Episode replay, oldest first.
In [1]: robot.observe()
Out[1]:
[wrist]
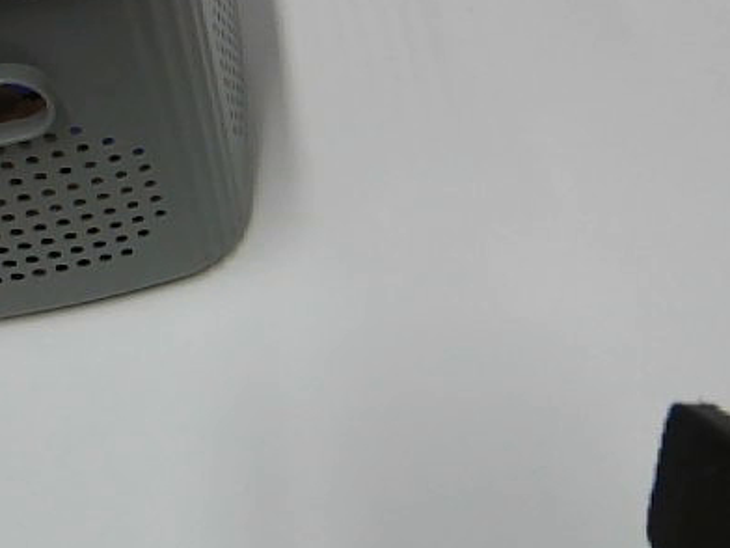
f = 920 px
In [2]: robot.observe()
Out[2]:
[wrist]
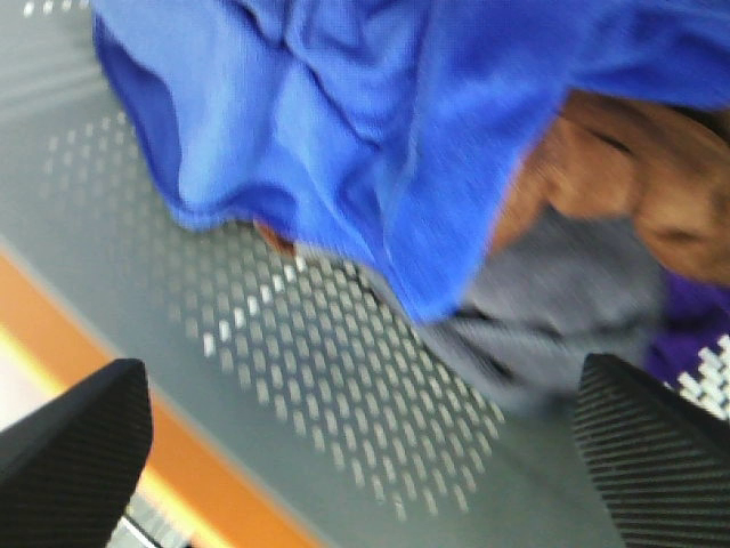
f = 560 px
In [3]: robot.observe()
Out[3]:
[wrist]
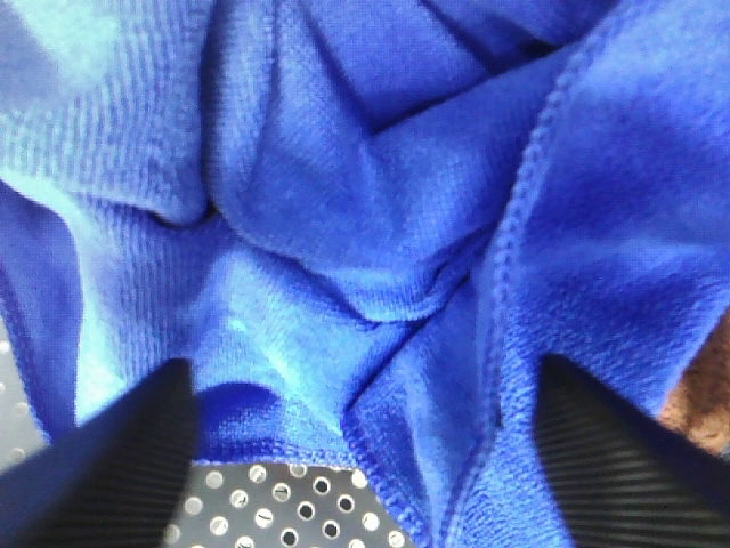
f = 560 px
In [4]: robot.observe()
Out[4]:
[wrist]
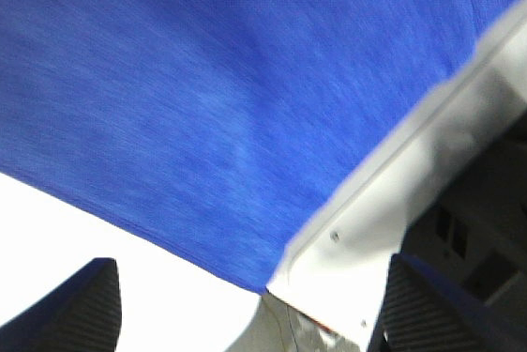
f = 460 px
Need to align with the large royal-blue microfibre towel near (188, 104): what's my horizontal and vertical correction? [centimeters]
2.5 cm to the left, then 2.9 cm up

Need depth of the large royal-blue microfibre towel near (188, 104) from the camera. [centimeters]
19.0 cm

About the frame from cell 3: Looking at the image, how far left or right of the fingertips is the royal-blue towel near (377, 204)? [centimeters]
0.3 cm to the right

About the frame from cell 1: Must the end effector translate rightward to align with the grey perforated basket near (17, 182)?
no

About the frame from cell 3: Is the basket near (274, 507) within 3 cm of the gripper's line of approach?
no

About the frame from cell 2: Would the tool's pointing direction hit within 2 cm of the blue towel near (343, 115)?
no

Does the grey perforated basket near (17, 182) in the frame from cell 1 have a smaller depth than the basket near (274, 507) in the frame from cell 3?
no

